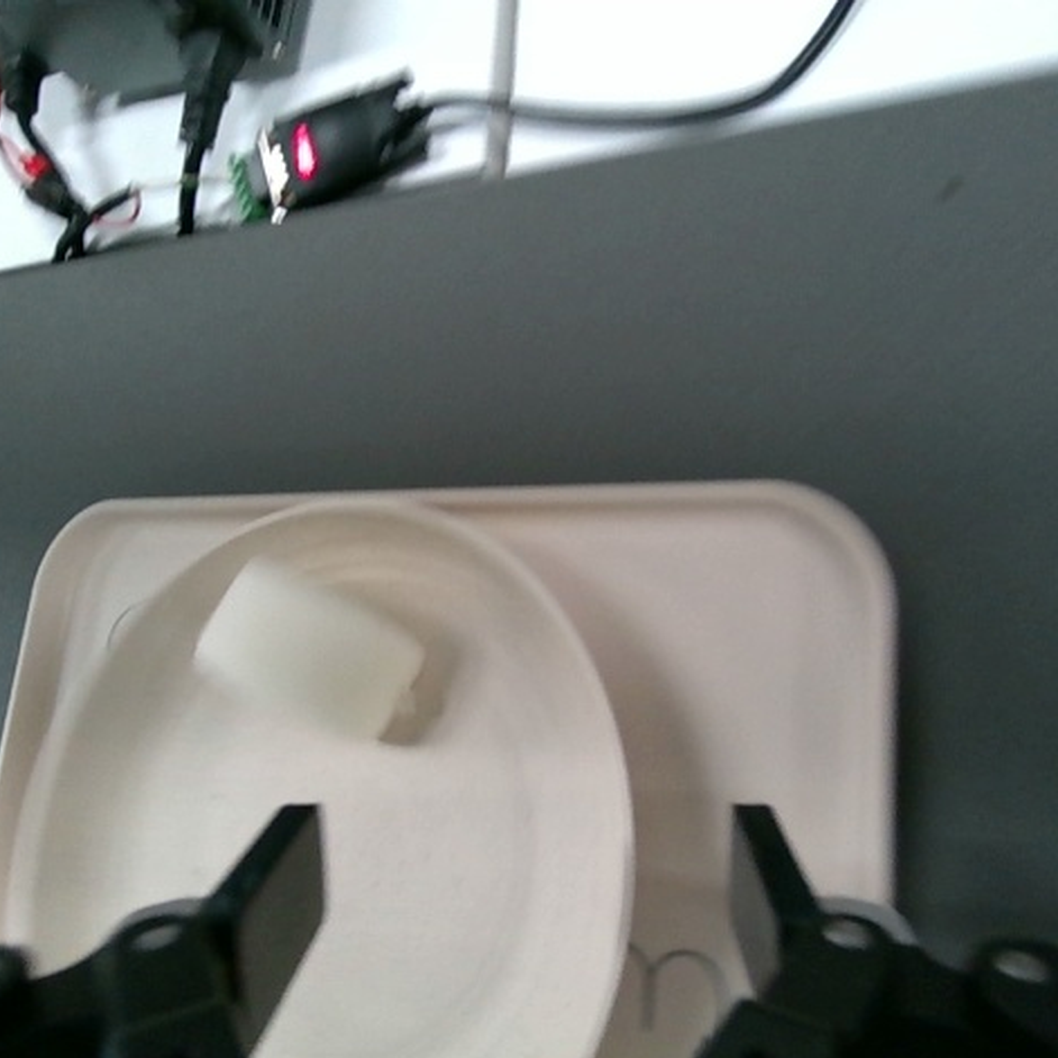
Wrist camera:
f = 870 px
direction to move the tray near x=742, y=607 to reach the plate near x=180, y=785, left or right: left
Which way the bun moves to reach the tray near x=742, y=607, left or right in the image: right.
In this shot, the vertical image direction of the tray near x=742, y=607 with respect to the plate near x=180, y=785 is up.
